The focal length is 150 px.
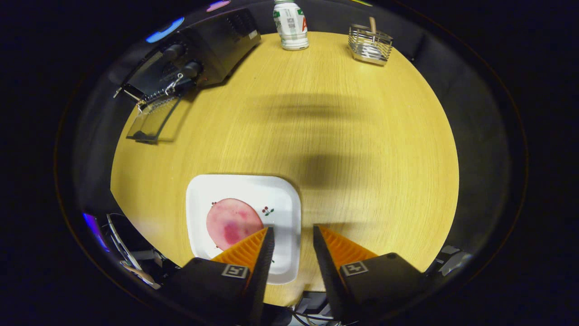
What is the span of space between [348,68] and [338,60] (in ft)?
0.105

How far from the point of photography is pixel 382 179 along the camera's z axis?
0.140 m

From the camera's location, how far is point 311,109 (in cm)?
17.3

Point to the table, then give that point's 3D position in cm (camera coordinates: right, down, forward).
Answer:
(362, 158), at (7.5, -1.3, 14.9)

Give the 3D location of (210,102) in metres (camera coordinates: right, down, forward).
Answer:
(-0.155, -0.142, 0.218)

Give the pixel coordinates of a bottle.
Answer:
(291,25)

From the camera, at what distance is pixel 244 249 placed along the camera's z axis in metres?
0.095

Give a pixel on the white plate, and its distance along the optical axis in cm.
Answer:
(280,199), 15.8 cm

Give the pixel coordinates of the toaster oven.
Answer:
(199, 59)

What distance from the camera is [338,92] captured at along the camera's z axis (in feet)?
0.560

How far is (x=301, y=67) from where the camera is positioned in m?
0.195

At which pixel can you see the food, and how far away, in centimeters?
(233, 222), 16.0 centimeters

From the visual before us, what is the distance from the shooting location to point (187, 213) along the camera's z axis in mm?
169

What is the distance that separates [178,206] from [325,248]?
24.1cm

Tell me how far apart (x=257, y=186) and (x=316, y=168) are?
7.1cm

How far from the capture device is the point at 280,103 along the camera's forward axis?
0.184m

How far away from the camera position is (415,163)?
13.3 centimetres

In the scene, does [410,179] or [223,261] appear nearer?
[223,261]

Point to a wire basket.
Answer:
[370, 44]

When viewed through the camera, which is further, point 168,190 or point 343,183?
point 168,190

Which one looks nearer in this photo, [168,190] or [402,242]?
[402,242]

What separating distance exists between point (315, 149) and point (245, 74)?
0.735ft

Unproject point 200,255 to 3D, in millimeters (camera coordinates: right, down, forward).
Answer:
(-146, 156, 158)
